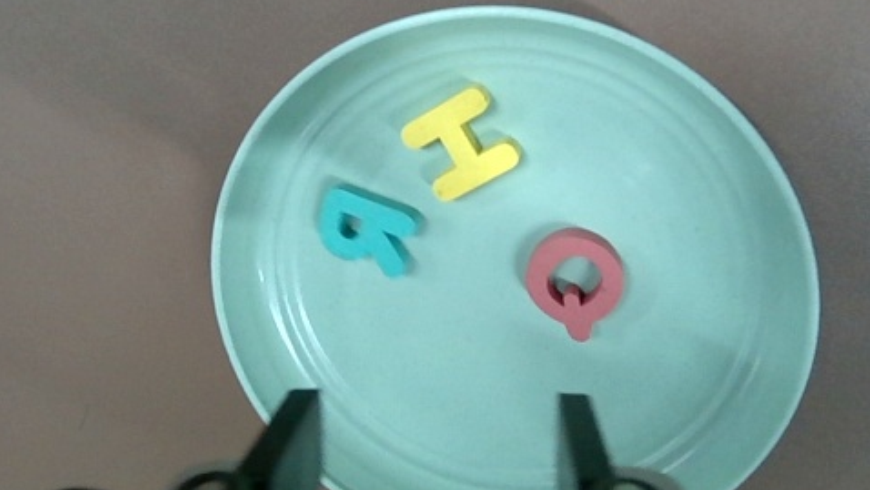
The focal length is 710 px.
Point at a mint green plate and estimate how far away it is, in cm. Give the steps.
Position in the image: (437, 365)
Edge pixels: (232, 361), (791, 192)
Apparent size = sqrt((791 - 232)^2 + (361 - 192)^2) = 584 px
Real size ≈ 19.7 cm
Distance = focal length * real size / apparent size = 710 * 19.7 / 584 = 24.0 cm
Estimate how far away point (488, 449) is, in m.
0.271
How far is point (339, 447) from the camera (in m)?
0.271
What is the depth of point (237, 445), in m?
0.302
